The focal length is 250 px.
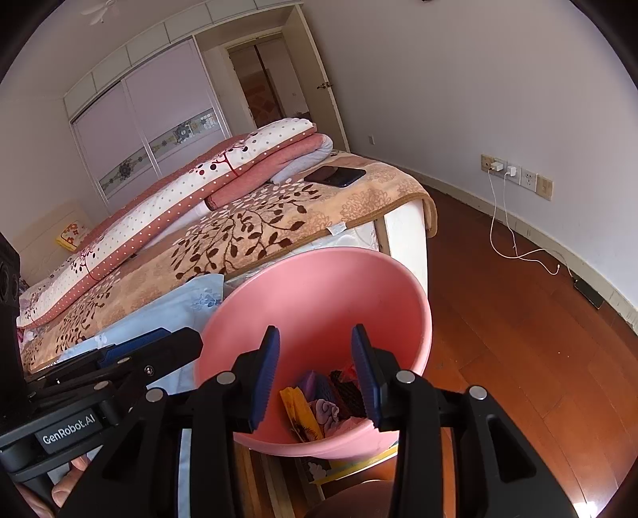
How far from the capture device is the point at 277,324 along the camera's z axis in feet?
1.024

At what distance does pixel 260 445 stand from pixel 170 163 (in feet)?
9.129

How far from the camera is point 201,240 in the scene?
19.33 inches

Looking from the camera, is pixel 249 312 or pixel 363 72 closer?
pixel 249 312

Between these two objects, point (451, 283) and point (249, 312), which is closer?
point (249, 312)

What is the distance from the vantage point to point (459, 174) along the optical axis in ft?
3.782

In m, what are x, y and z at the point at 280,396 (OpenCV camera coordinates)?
(-0.053, 0.181, 0.317)

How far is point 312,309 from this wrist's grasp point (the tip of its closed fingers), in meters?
0.190

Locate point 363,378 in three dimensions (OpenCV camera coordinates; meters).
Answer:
(0.019, 0.043, 0.090)

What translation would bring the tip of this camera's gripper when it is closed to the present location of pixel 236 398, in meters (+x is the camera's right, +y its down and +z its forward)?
(-0.029, 0.007, -0.056)

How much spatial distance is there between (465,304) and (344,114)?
88.24 inches

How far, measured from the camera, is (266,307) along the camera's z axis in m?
0.298

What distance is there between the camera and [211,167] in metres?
0.551

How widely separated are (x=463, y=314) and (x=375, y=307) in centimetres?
59.8

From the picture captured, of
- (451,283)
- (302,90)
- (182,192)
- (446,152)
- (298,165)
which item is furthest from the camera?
(302,90)

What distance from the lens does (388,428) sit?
0.068 m

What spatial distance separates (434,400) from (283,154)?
0.646 metres

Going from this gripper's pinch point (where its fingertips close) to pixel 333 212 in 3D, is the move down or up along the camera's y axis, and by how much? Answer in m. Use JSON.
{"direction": "up", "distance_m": 0.143}

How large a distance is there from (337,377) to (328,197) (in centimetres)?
31.8

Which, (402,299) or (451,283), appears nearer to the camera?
(402,299)

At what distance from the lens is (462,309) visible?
0.717 meters

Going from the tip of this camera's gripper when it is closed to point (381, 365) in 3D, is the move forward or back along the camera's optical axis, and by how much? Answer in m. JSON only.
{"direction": "back", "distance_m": 0.040}

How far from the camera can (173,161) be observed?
209.4cm

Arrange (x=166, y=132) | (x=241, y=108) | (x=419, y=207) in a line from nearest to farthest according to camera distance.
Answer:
(x=419, y=207)
(x=166, y=132)
(x=241, y=108)

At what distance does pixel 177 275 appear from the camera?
44.2 centimetres

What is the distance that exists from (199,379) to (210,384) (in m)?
0.146

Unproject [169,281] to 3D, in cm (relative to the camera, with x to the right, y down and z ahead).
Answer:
(-30.1, 2.3, 43.7)
